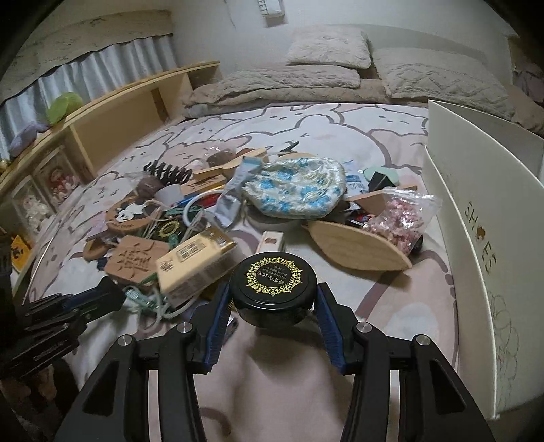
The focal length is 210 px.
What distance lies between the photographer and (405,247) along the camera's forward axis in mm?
146

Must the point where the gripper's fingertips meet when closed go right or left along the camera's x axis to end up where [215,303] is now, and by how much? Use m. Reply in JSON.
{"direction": "left", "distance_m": 0.030}

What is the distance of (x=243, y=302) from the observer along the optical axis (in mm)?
101

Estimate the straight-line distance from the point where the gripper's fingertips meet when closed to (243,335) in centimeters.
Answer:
5.0

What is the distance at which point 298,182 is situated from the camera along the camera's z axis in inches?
8.43

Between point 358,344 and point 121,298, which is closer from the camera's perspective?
point 358,344

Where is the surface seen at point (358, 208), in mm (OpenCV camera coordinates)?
(86, -26, 200)

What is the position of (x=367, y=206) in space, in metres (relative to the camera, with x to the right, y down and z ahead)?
(0.094, -0.027, 0.195)

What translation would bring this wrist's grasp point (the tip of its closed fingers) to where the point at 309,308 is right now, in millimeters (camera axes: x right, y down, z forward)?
(18, 4, -21)

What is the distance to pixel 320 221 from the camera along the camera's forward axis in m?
0.182

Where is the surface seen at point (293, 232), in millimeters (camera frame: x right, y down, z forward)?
(20, -2, 216)

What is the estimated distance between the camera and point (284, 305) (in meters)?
0.097

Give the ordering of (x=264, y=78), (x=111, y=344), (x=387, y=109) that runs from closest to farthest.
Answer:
1. (x=111, y=344)
2. (x=387, y=109)
3. (x=264, y=78)

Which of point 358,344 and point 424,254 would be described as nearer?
point 358,344

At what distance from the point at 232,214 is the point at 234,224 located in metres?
0.013

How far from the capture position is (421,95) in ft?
1.632

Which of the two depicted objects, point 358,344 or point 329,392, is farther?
point 329,392

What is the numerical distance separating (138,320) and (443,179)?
34.3 cm

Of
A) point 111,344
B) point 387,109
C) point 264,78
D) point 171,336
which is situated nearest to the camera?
point 171,336

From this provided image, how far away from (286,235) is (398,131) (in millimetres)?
389

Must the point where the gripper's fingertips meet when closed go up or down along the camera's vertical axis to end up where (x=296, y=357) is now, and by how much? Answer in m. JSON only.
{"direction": "down", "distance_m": 0.047}

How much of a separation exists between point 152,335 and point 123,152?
3.044ft

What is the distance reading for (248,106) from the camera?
76.0cm

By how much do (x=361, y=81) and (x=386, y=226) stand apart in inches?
31.29

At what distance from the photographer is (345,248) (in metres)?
0.165

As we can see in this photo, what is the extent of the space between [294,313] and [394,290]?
0.095 m

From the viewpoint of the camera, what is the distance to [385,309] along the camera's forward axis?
0.134 m
